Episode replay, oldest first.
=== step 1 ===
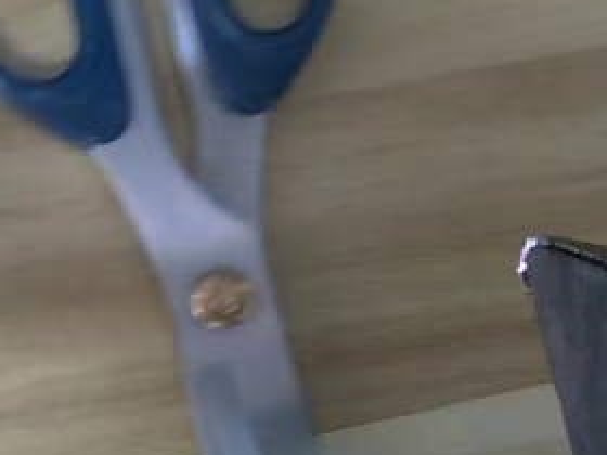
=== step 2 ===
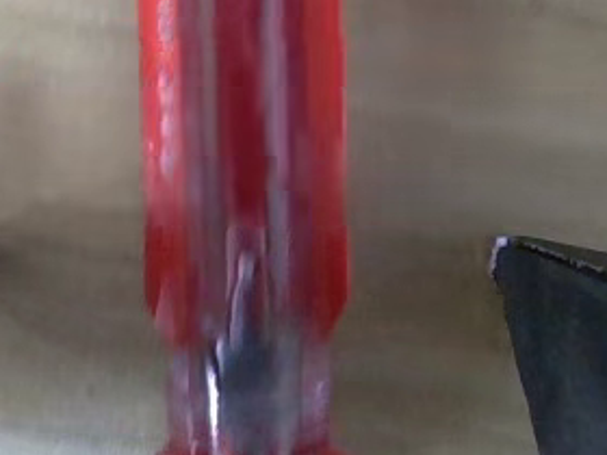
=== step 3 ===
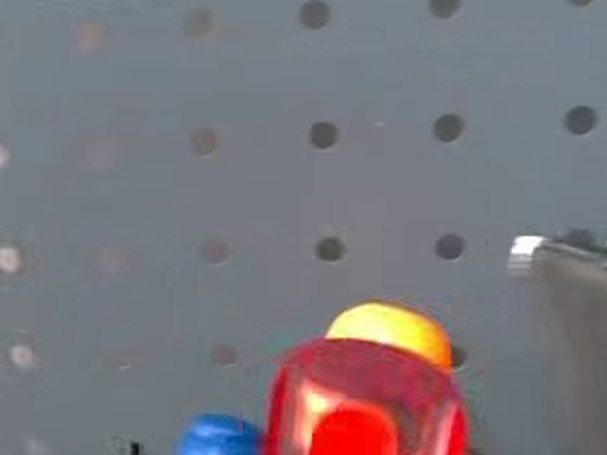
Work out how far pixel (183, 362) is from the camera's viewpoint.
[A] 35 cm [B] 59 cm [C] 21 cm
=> [C]
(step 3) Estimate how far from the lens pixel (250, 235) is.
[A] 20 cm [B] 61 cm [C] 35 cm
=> [A]
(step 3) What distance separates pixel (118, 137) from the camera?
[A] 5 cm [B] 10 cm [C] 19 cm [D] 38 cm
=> [C]
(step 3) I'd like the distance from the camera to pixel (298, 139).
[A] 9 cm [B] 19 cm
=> [B]
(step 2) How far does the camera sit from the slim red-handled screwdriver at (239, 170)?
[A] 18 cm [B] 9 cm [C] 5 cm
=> [B]
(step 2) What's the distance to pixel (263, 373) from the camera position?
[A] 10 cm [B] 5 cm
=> [A]
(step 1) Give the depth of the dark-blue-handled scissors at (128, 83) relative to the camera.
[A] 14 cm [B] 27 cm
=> [A]
